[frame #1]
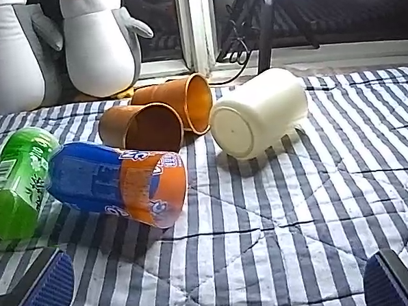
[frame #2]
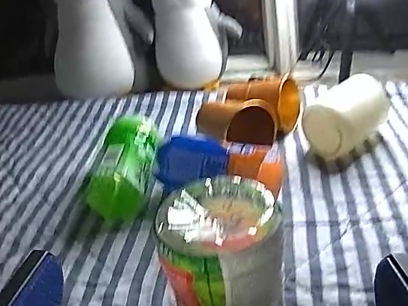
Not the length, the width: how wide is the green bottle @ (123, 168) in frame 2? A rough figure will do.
roughly 7 centimetres
